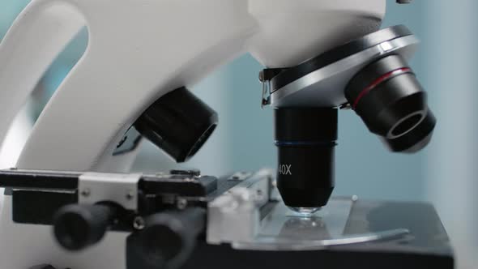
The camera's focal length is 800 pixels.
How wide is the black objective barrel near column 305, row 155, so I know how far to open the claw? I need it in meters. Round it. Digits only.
0.02
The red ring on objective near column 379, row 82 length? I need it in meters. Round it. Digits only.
0.02
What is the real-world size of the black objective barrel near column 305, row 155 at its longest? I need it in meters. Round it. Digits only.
0.04
